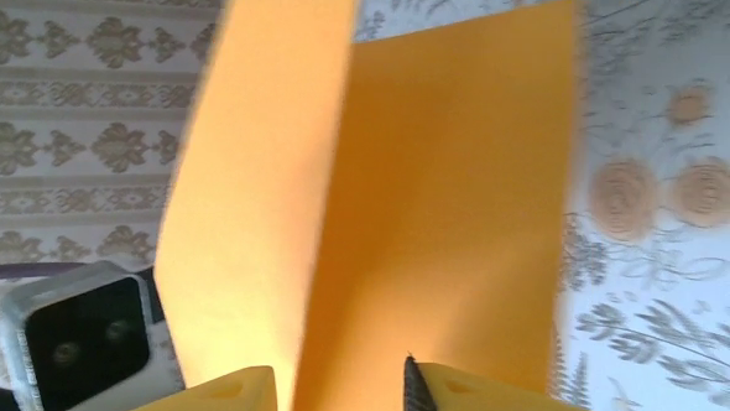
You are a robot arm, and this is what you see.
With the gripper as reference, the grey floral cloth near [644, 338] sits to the right.
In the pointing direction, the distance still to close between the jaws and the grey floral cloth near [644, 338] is 0.109 metres.
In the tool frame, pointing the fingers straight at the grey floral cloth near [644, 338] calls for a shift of 0.146 metres to the right and 0.085 metres down.
